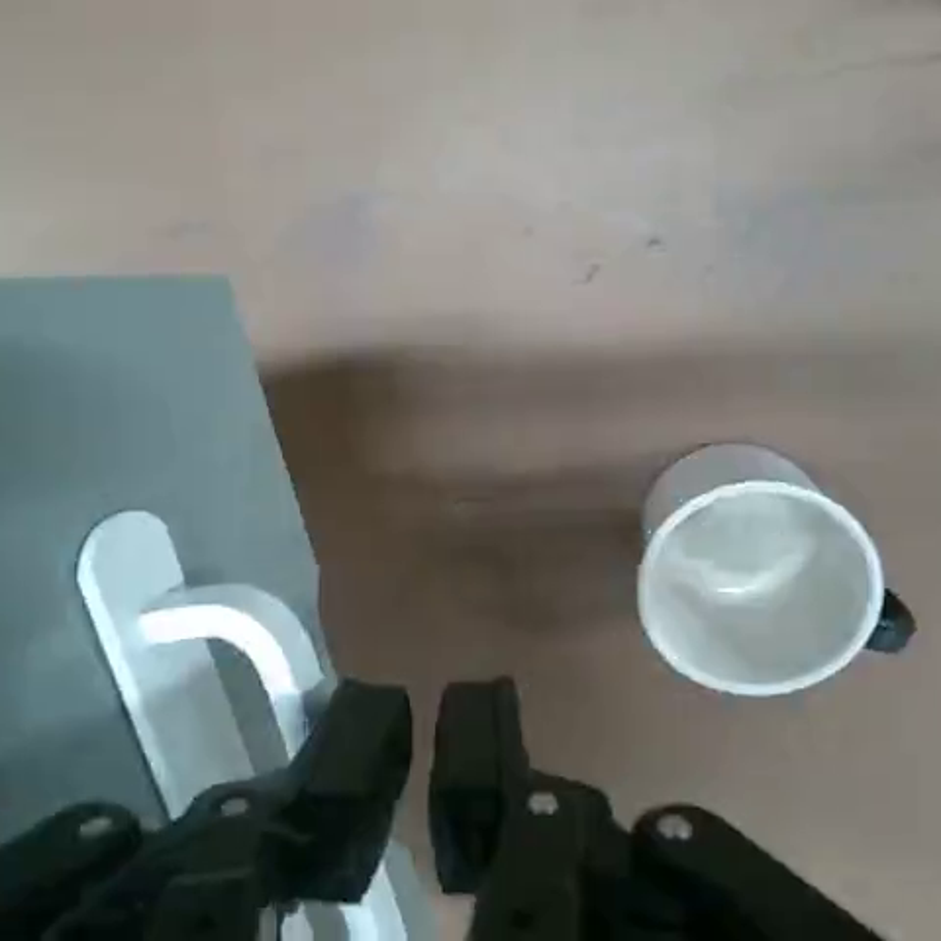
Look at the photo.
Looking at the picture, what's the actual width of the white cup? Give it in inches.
Approximately 3.7 in

